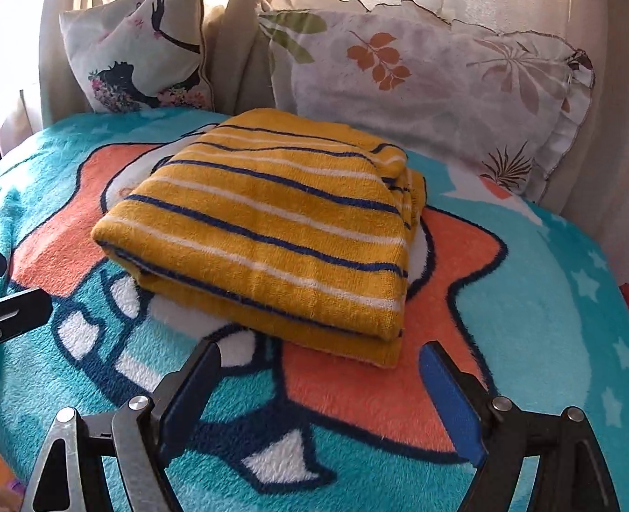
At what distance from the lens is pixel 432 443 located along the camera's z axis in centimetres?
12.5

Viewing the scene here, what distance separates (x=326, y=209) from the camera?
0.170m

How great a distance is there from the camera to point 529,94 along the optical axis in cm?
24.8

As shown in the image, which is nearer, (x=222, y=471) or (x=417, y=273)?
(x=222, y=471)

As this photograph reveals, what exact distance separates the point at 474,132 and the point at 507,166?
82 millimetres

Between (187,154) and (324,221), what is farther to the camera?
(187,154)

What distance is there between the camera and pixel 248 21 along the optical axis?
1.092 feet

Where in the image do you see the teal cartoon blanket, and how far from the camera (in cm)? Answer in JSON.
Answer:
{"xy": [558, 316], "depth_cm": 19.4}

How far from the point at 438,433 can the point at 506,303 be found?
133mm

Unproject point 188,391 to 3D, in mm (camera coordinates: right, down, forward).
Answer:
(-40, 43, 78)

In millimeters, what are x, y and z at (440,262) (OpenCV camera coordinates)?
(109, 5, 232)

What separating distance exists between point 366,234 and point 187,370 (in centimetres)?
11.7

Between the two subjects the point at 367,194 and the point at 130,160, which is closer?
the point at 367,194

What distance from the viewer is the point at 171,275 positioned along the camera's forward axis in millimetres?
144

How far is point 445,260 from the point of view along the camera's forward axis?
0.765 feet

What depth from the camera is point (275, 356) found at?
157 mm

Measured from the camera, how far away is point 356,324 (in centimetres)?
13.9

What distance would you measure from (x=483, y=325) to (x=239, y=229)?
7.28 inches
